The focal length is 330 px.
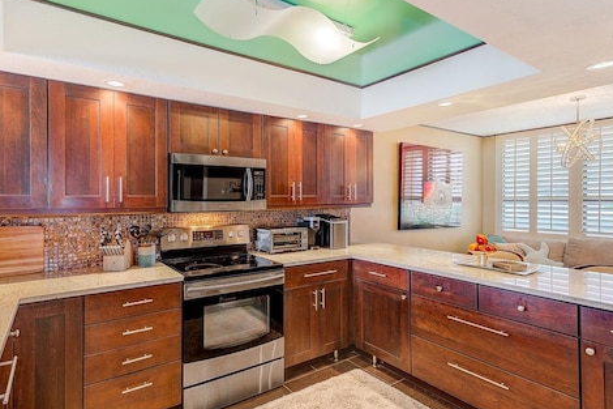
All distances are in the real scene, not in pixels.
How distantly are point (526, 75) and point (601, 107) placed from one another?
9.75 feet

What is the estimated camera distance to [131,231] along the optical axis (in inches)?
97.3

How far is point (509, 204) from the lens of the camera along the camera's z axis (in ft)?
19.1

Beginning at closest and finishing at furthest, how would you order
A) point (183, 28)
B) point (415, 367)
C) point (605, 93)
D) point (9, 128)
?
1. point (9, 128)
2. point (183, 28)
3. point (415, 367)
4. point (605, 93)

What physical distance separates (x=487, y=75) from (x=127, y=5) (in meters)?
2.39

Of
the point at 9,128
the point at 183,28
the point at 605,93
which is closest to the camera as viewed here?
the point at 9,128

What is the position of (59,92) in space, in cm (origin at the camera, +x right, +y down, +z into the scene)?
(-158, -71, 196)

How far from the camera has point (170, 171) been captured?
241cm

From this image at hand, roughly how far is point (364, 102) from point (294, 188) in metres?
1.07

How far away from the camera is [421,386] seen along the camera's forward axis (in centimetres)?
273

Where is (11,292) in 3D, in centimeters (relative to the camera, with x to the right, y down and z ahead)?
(-163, 48, 166)

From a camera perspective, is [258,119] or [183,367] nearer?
[183,367]

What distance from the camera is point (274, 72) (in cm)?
273

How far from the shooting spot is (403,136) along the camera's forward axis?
4588 mm

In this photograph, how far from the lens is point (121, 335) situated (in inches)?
74.9

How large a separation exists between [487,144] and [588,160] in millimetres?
1474

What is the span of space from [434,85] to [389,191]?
6.05 feet

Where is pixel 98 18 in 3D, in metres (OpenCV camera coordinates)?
(-1.29, -1.14, 1.93)

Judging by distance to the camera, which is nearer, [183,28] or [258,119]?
[183,28]

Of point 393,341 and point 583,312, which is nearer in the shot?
point 583,312

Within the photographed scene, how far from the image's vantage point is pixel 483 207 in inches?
241

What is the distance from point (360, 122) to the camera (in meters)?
3.43

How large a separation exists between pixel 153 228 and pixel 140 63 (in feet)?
4.07
